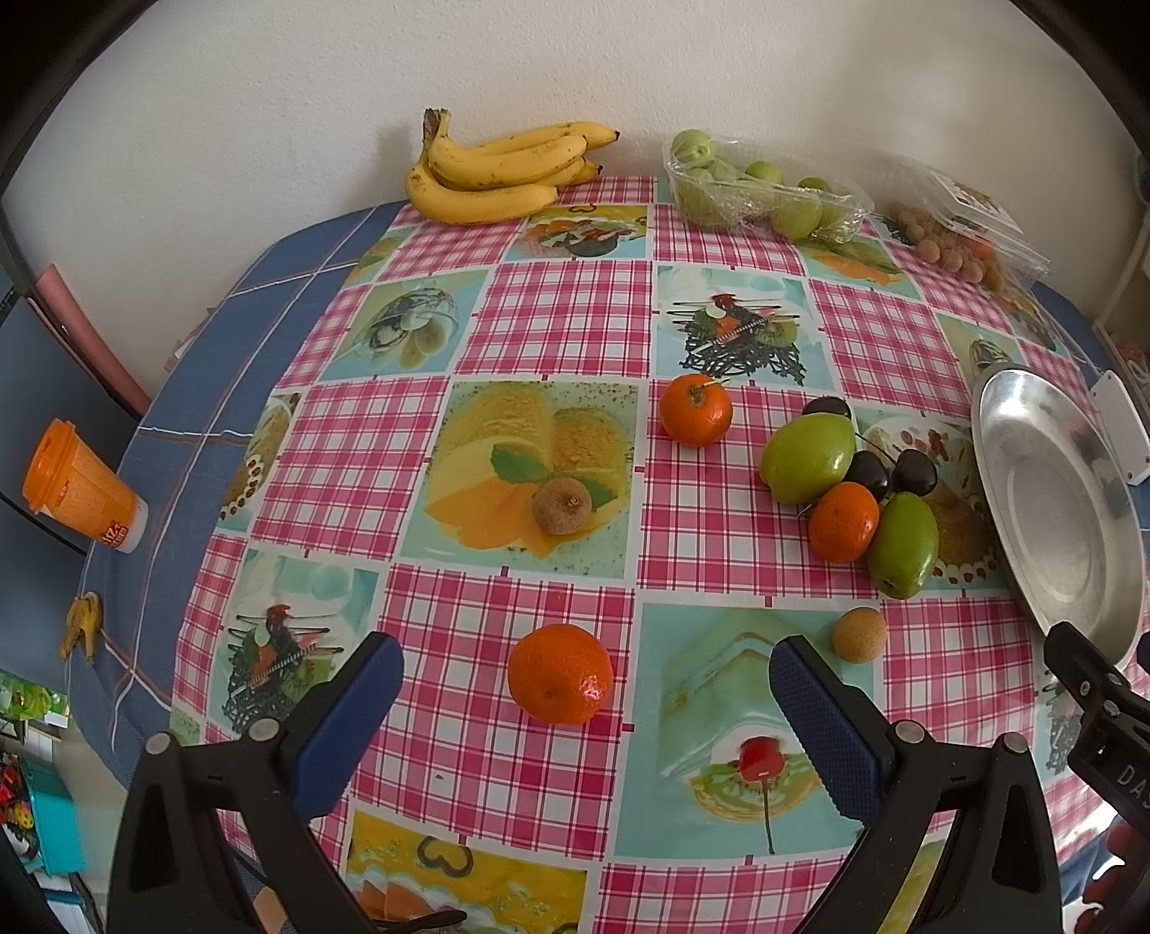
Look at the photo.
**Looking at the picture, what's the actual width of the kiwi at [560, 507]?**
2.6 centimeters

**What is the depth value of the tangerine at [560, 676]?**
14.8 centimeters

